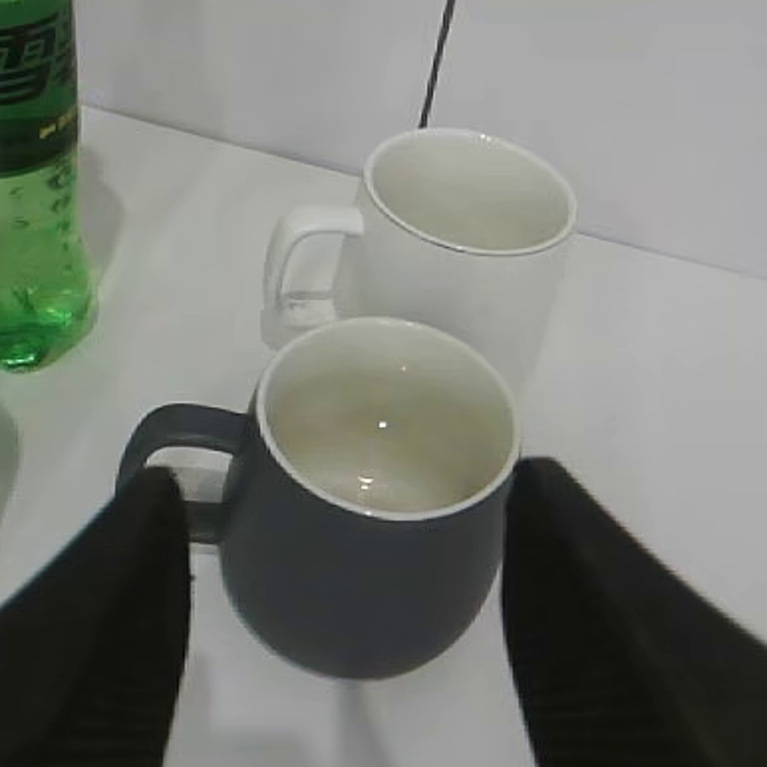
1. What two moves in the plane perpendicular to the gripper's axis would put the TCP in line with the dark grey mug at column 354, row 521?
Right: 2mm and down: 68mm
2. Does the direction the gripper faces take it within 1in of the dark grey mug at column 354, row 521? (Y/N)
N
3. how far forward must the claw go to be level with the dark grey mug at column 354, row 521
Around 101mm
